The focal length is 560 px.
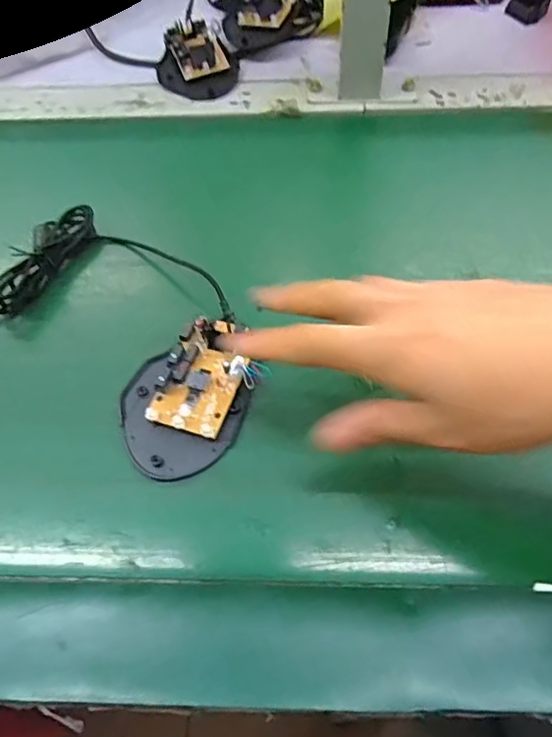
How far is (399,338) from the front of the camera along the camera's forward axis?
0.24 m

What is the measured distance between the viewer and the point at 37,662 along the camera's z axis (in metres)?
0.27

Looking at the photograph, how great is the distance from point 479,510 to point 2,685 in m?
0.25

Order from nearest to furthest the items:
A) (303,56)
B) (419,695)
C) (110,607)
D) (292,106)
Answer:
(419,695), (110,607), (292,106), (303,56)

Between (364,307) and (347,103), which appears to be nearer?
(364,307)

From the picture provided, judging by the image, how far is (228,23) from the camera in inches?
21.65

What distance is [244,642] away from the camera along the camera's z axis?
0.893 ft

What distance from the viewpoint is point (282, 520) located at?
30.3cm

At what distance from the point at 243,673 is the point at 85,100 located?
0.49 meters

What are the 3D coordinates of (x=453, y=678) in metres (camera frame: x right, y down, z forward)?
(0.080, 0.140, 0.252)

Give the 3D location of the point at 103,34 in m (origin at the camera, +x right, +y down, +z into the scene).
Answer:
(-0.174, -0.336, 0.563)

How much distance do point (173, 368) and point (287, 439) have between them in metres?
0.08

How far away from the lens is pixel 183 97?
0.51 meters

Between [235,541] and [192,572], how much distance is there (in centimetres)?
2.7

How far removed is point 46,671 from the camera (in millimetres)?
265

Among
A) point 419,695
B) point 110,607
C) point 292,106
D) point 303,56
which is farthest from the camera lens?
point 303,56

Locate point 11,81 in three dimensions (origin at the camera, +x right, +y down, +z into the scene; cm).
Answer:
(-25.5, -27.7, 53.7)

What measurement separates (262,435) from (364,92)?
1.110 feet

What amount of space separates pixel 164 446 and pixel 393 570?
5.53 inches

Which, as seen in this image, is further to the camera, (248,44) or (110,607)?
(248,44)

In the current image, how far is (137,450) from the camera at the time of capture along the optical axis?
12.51 inches

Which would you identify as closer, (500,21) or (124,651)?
(124,651)

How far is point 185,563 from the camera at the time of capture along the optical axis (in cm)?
29.2
